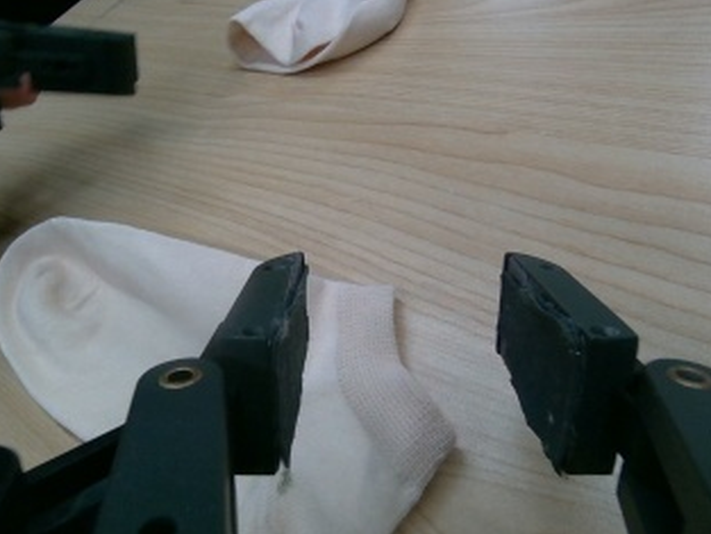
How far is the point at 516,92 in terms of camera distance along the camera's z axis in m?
0.200

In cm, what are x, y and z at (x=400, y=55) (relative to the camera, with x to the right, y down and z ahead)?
(2.3, -10.5, 24.3)

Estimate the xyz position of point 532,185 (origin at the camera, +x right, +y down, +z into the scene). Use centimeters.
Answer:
(6.2, -2.8, 17.0)

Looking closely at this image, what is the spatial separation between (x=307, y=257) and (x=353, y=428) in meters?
0.070

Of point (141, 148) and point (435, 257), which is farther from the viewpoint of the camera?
point (141, 148)

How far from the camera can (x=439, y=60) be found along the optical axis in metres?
0.230

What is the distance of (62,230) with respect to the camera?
0.723ft

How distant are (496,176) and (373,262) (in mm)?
55

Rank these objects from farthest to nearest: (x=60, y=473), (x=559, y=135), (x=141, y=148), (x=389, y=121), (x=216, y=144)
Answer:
(x=141, y=148), (x=216, y=144), (x=389, y=121), (x=559, y=135), (x=60, y=473)

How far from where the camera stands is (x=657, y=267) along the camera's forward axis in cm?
13.8

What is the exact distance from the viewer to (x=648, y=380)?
0.216ft

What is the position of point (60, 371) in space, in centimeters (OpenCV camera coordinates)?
(-11.4, 4.0, 19.2)

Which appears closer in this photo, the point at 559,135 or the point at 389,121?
the point at 559,135

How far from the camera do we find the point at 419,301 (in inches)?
6.24

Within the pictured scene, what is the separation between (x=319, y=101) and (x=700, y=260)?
17.6cm

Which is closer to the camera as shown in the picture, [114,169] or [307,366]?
[307,366]

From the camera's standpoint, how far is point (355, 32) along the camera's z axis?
0.805ft

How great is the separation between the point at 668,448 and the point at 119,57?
235 millimetres

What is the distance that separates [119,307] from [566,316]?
182 millimetres

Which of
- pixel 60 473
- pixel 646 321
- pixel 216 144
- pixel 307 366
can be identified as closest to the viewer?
pixel 60 473

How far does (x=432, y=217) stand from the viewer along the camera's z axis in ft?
0.578

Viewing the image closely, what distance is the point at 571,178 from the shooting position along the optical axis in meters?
0.166

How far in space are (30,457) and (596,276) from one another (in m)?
0.197
